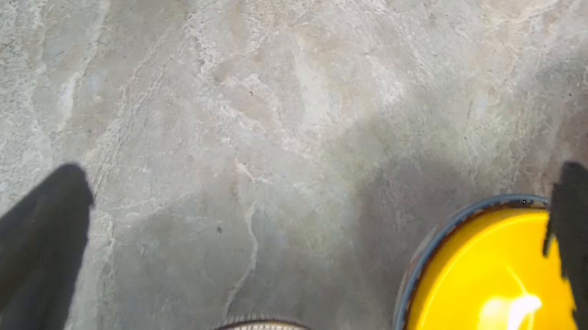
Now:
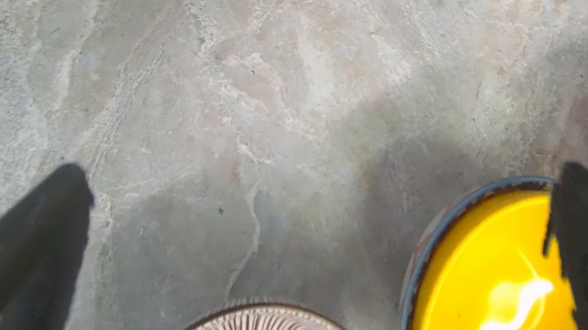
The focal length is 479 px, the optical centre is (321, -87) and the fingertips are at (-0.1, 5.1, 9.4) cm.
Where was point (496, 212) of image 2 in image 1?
[485, 229]
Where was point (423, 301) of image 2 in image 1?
[414, 317]
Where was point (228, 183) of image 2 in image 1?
[227, 202]
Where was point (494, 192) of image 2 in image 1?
[483, 210]
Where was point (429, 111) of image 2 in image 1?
[422, 129]
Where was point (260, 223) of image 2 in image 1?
[257, 241]
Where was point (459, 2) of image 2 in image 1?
[451, 23]
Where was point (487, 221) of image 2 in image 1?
[477, 237]
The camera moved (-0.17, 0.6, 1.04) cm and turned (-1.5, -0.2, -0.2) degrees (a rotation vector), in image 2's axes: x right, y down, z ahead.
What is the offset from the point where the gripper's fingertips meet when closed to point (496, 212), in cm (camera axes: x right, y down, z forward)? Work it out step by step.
In image 1: (485, 229)
Lens distortion: small
With the camera's turn undone = (485, 229) rotated by (1.5, 0.2, 0.2) degrees = (483, 212)
Parallax in x = 483 - 496 = -13 px
Pixels from centre = 483 - 321 = 162 px
Depth = (focal length * move right - pixels from centre * move ahead) / parallax = (479 * (-0.17) - 162 * 1.04) / (-13) = (-81.43 - 168.48) / (-13) = -249.91 / (-13) = 19.2 cm
Right of the camera: about 7.0 cm
Down from the camera: about 11.2 cm
From the fingertips = (right, down, depth) - fingertips = (7.0, 11.2, 19.2) - (-0.1, 5.1, 9.4) = (7.1, 6.1, 9.8) cm
Between the fingers? no
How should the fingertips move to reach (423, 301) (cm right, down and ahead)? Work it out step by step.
In image 1: (414, 317)
Lens distortion: small, but non-square pixels can throw off triangulation
Depth: about 18.2 cm
Right of the camera: about 3.9 cm
Down from the camera: about 13.8 cm
From the fingertips = (right, down, depth) - fingertips = (3.9, 13.8, 18.2) - (-0.1, 5.1, 9.4) = (4.0, 8.7, 8.8) cm
Between the fingers? no
